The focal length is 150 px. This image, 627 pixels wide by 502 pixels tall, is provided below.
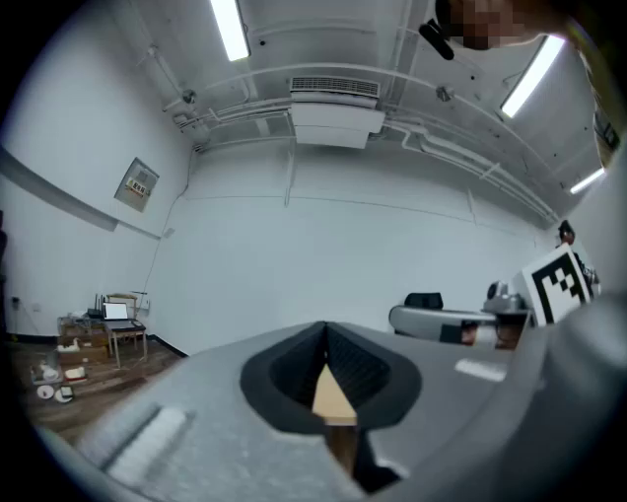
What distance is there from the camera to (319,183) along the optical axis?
5.592 feet

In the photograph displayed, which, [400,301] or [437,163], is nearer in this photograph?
[400,301]

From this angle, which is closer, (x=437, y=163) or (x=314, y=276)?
(x=314, y=276)

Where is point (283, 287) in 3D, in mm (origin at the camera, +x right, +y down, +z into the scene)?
(-297, 360, 1435)

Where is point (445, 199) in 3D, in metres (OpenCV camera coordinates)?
(1.790, -0.699, 1.560)

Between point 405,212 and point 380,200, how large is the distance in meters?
0.338

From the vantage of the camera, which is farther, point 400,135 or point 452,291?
point 400,135

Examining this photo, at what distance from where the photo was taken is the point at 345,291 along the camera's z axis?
1.396m

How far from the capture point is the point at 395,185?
164.2cm

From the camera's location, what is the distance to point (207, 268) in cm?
151.9

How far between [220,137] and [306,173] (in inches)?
65.80

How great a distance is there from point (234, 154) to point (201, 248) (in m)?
1.518

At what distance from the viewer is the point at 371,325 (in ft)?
4.271

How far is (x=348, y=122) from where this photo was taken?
1259 millimetres

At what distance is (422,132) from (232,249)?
97.92 inches

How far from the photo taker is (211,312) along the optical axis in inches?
54.66

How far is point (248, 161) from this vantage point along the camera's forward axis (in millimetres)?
1869

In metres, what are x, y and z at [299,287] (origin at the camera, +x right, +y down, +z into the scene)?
(-0.140, 0.356, 1.427)

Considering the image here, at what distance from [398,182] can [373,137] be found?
651mm

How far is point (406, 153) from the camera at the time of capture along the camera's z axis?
176.7cm

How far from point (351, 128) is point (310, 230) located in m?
1.230
